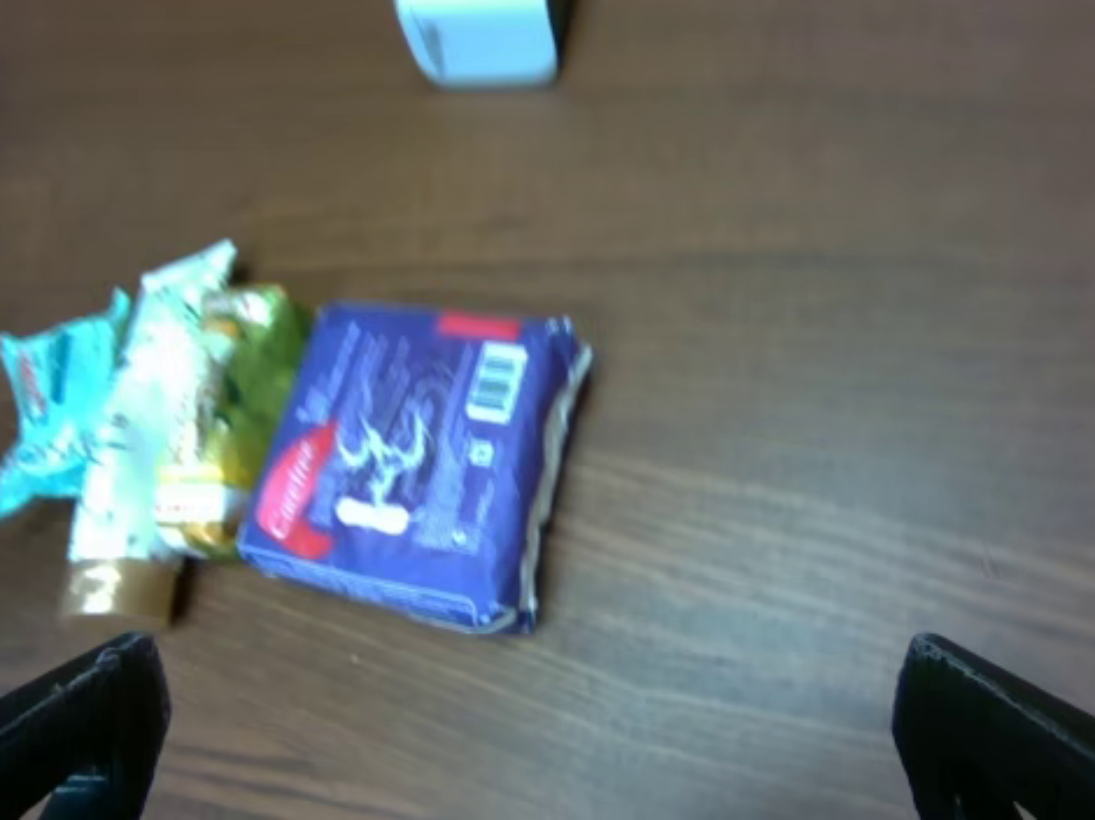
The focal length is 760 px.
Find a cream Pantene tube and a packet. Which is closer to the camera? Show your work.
Cream Pantene tube: pixel (122, 562), depth ≈ 35.0 cm
Packet: pixel (406, 485), depth ≈ 30.5 cm
Compare the depths: 30.5 < 35.0
Closer: packet
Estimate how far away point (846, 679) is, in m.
0.286
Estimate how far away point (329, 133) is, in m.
0.478
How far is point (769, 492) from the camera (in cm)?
32.0
